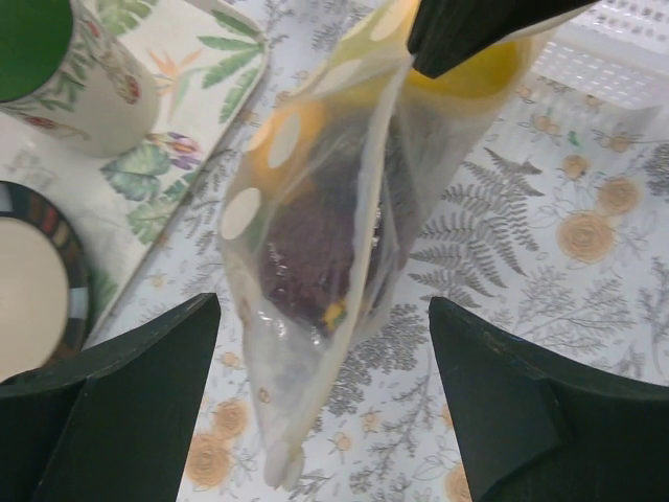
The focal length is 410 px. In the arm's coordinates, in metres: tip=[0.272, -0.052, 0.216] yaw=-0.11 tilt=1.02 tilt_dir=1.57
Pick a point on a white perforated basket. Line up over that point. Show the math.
White perforated basket: pixel (609, 52)
Spot straight below the gripper: (366, 307)
Offset right in the picture ~ 0.151 m
Offset up in the picture ~ 0.147 m
Picture right, in the arm's axes = (cos(yaw), sin(yaw)) = (cos(-0.11), sin(-0.11)) = (0.994, -0.110)
Picture up, in the arm's axes = (-sin(yaw), cos(yaw)) = (0.110, 0.994)
Move = offset right * picture right + offset up * picture up = 0.151 * (0.994, -0.110) + 0.147 * (0.110, 0.994) = (0.166, 0.130) m
New position = tip + move = (0.272, -0.052) + (0.166, 0.130) = (0.438, 0.078) m
Distance to move = sqrt(0.166**2 + 0.130**2) = 0.211 m
Lined up already (within 0.02 m)? 0.211 >= 0.02, so no
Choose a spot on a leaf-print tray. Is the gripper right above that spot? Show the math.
Leaf-print tray: pixel (203, 51)
Spot straight below the gripper: (366, 307)
Offset right in the picture ~ -0.152 m
Offset up in the picture ~ 0.240 m
Picture right, in the arm's axes = (cos(yaw), sin(yaw)) = (cos(-0.11), sin(-0.11)) = (0.994, -0.110)
Picture up, in the arm's axes = (-sin(yaw), cos(yaw)) = (0.110, 0.994)
Move = offset right * picture right + offset up * picture up = -0.152 * (0.994, -0.110) + 0.240 * (0.110, 0.994) = (-0.125, 0.255) m
New position = tip + move = (0.272, -0.052) + (-0.125, 0.255) = (0.147, 0.203) m
Distance to move = sqrt((-0.125)**2 + 0.255**2) = 0.284 m
Lined up (within 0.02 m)? 0.284 >= 0.02, so no
